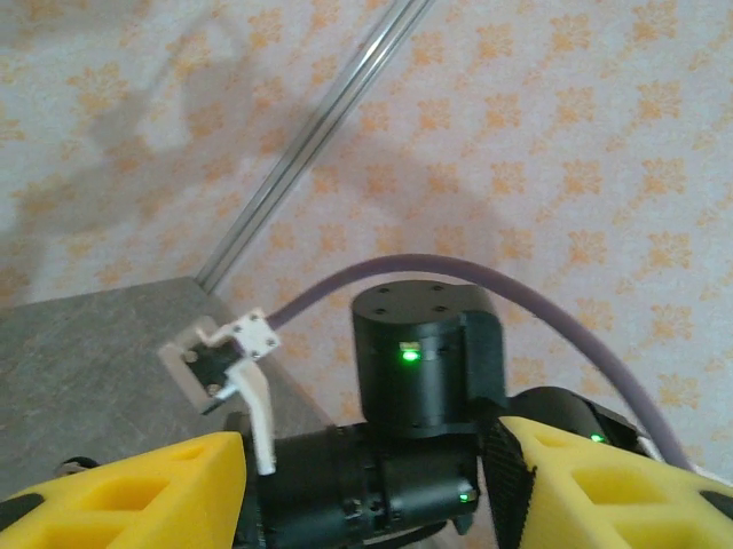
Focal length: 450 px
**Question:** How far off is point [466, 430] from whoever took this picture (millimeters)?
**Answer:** 208 mm

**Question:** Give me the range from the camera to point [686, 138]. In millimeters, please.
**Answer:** 554 mm

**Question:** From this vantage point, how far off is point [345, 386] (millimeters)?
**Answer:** 761 mm

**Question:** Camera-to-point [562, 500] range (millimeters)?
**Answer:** 59 mm

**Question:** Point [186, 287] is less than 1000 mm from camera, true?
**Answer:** yes

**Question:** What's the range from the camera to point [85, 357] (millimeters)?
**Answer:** 524 mm

